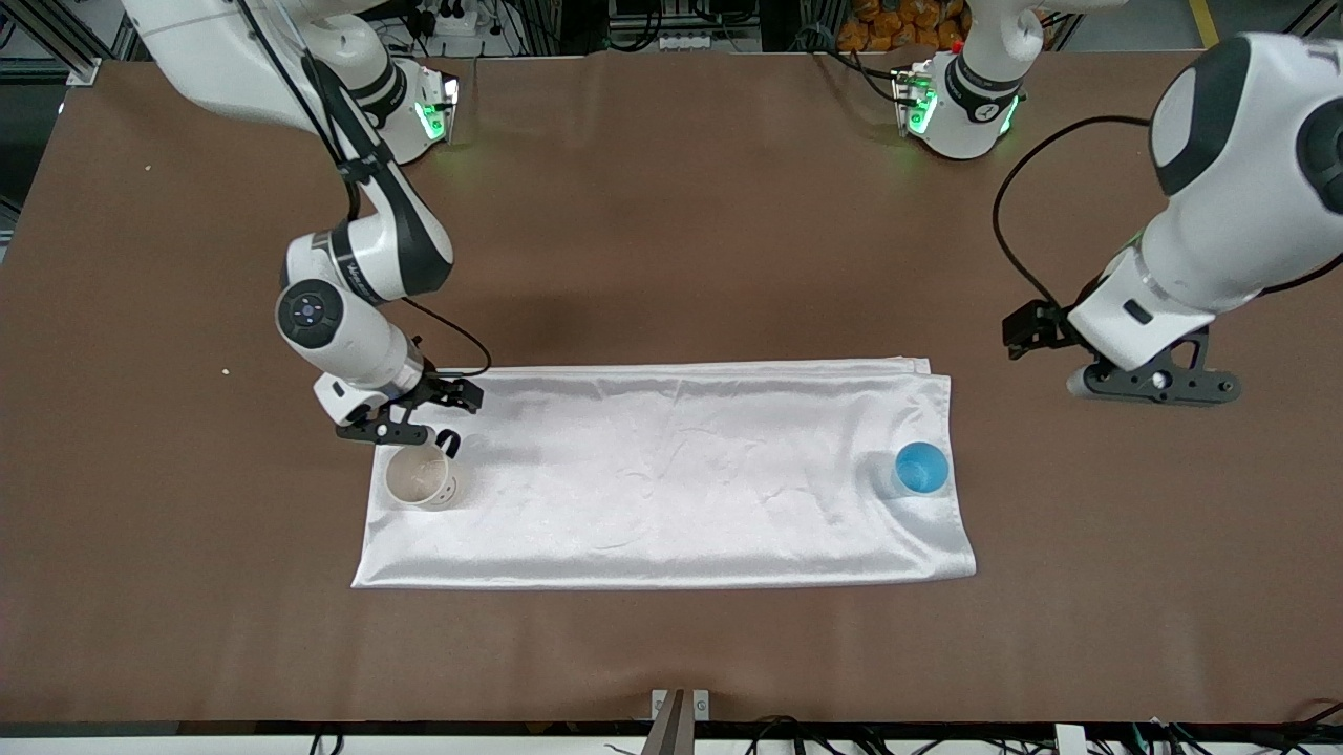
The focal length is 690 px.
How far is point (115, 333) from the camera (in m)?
1.174
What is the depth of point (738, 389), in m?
1.097
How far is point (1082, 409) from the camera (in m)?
1.088
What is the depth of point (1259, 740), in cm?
93.9
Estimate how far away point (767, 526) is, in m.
1.029
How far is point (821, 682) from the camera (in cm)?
95.9
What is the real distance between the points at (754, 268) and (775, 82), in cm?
40.2
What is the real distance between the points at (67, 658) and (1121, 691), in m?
1.486
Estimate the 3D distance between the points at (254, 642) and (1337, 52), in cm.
130.7
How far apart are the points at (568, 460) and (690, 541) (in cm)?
22.7
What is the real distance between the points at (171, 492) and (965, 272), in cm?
133.4
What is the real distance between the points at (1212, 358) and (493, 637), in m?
1.207
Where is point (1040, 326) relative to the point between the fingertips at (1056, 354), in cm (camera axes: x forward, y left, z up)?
-9.5, 6.7, 2.2
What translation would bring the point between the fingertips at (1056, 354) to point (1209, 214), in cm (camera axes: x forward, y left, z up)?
-27.5, 5.4, 8.1
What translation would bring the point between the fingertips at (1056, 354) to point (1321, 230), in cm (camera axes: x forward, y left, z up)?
-32.2, 2.7, 6.1
